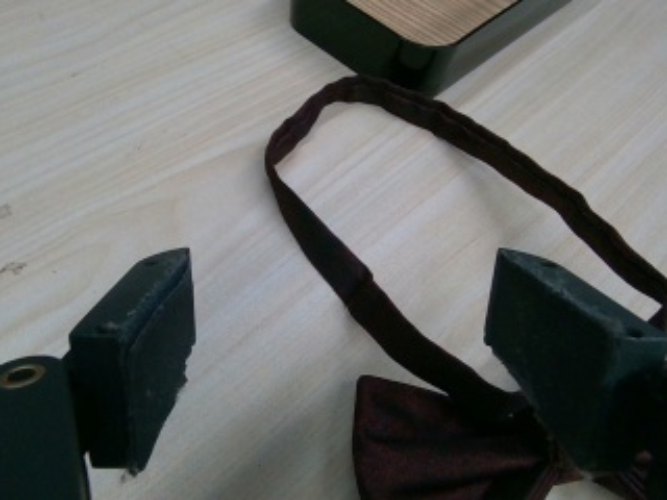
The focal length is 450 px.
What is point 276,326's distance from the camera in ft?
0.499

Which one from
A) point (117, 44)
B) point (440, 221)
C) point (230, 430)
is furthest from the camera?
point (117, 44)

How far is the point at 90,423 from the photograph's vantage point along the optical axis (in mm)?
65

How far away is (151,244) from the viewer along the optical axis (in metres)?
0.161

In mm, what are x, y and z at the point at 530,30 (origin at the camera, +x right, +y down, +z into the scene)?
(112, -126, 266)

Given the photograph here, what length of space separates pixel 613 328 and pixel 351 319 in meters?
0.094

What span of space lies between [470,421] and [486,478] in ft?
0.050

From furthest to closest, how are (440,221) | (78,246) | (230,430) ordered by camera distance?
(440,221), (78,246), (230,430)

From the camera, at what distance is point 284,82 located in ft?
0.710

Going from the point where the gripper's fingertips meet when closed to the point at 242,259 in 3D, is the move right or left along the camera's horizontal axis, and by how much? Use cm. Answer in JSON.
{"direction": "left", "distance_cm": 3.5}

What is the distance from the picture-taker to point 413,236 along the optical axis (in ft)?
0.589

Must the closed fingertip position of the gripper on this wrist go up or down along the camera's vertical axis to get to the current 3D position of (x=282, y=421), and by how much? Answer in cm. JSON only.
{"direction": "down", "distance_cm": 4.5}

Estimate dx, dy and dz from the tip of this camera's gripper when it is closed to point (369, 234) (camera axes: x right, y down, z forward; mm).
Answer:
(12, -14, 63)

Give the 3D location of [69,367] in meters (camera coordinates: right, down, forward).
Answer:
(-0.039, 0.018, 0.064)

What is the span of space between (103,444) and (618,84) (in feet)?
0.941

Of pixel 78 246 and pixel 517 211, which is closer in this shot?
pixel 78 246

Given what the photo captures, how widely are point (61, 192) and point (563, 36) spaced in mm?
277

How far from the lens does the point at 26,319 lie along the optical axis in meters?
0.140

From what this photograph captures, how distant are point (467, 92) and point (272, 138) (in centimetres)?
10.8

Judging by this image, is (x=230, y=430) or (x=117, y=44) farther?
(x=117, y=44)

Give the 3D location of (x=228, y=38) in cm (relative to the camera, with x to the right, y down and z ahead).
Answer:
(-5.4, -10.9, 22.9)

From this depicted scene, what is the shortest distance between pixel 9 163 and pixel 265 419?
0.470 ft

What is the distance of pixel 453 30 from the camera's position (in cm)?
24.2

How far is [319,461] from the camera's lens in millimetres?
132

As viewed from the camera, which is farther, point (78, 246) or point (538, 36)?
point (538, 36)

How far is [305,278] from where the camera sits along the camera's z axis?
163 millimetres

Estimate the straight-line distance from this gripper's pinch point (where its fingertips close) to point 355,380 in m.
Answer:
0.048
